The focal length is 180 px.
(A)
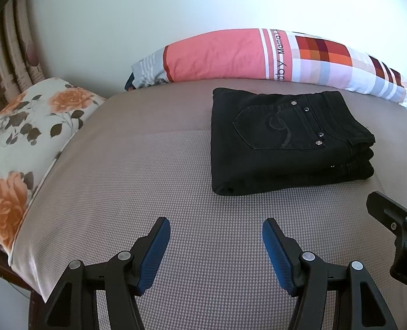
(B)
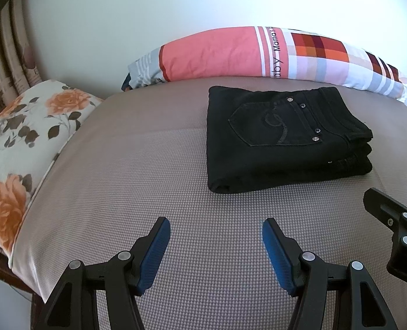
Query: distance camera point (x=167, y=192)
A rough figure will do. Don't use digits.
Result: Two hundred thirty-nine millimetres.
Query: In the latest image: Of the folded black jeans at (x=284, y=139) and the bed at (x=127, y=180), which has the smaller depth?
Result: The folded black jeans.
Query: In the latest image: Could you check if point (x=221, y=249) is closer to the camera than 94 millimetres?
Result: No.
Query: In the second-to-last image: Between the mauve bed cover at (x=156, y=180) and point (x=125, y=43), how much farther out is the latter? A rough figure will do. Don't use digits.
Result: Two hundred forty-one millimetres.
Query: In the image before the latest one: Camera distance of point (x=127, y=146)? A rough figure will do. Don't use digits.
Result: Three hundred thirty-three millimetres.
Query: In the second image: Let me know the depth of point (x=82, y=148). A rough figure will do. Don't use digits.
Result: Three hundred sixty-eight millimetres.
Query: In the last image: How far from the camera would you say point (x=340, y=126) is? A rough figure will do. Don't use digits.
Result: Two hundred nine millimetres.
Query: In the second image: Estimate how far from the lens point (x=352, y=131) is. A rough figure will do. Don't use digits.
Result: One hundred eighty-eight millimetres.
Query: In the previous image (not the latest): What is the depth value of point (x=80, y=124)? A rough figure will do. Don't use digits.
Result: Four hundred fifty-six millimetres.
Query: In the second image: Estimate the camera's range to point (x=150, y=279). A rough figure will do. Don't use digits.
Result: Seventy-two millimetres.
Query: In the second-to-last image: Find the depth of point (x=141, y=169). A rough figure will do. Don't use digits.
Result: Two hundred eighty-two millimetres.
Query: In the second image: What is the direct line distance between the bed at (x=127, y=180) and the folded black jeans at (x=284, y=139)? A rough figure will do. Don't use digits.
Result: Two hundred forty-five millimetres.
